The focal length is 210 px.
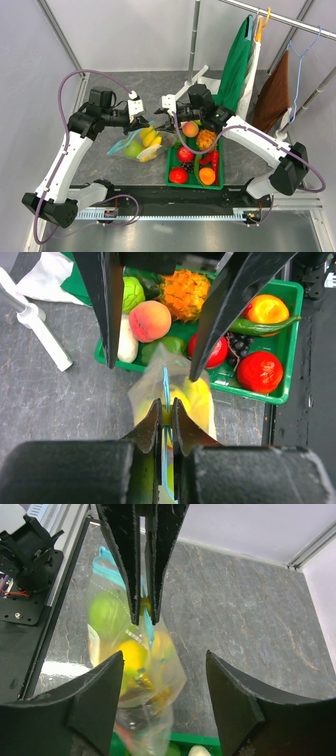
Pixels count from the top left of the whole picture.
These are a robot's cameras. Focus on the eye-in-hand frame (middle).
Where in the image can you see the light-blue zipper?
(166, 383)

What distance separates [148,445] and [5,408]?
548 millimetres

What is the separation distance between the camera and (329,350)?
0.420 metres

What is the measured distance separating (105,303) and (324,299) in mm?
515

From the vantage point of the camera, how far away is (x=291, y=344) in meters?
0.372

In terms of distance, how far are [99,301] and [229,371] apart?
35.0 centimetres

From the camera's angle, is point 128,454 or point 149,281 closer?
point 128,454

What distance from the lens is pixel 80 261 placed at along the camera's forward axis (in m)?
0.103

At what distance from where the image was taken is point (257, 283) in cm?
10.7

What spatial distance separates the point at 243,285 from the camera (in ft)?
0.357

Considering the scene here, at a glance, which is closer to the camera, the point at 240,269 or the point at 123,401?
the point at 240,269

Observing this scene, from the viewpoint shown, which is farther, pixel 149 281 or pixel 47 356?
pixel 47 356

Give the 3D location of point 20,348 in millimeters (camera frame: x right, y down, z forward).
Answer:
(-376, -76, 507)

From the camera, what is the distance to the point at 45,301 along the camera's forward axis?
0.532 meters

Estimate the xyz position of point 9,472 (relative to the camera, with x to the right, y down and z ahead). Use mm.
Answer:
(-24, 14, 31)

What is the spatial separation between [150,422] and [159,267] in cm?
11.7

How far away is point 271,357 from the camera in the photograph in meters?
0.367

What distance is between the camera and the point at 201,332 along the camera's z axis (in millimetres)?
154
